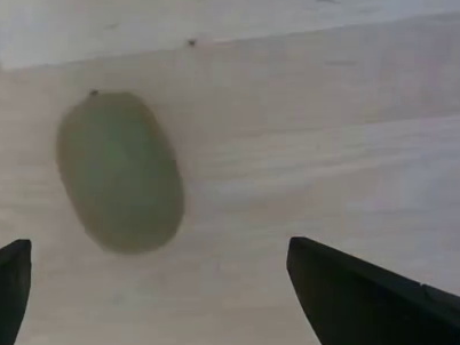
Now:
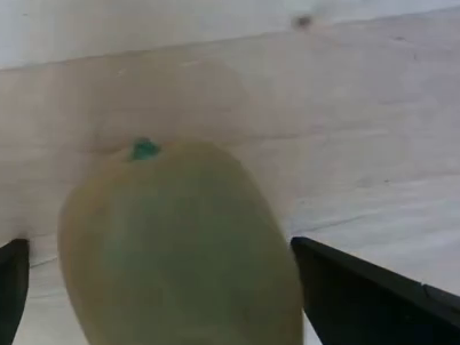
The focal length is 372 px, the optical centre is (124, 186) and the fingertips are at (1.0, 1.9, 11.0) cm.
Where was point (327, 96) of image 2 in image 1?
[206, 85]
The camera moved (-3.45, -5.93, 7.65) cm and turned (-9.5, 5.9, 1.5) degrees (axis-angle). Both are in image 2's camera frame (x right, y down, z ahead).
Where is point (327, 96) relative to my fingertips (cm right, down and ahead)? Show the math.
Same point in image 1: (206, 85)
Lens distortion: small
Without the rotation = (206, 85) rotated by (9.5, -5.9, -1.5) degrees = (167, 16)
Disparity in x = 167 - 327 = -160 px
Pixels from centre = 167 - 124 = 43 px
Depth = (focal length * move right - pixels from centre * move ahead) / disparity = (372 * (-3.45) - 43 * 7.65) / (-160) = (-1283.4 - 328.95) / (-160) = -1612.35 / (-160) = 10.1 cm
Right of the camera = (x - centre x) * depth / focal length = (327 - 124) * 10.1 / 372 = 5.5 cm
Down from the camera = (y - centre y) * depth / focal length = (96 - 186) * 10.1 / 372 = -2.4 cm
From the fingertips = (right, down, depth) - fingertips = (5.5, -2.4, 10.1) - (1.0, 1.9, 11.0) = (4.5, -4.3, -0.9) cm
If I closed now, would that point be between the fingertips? no
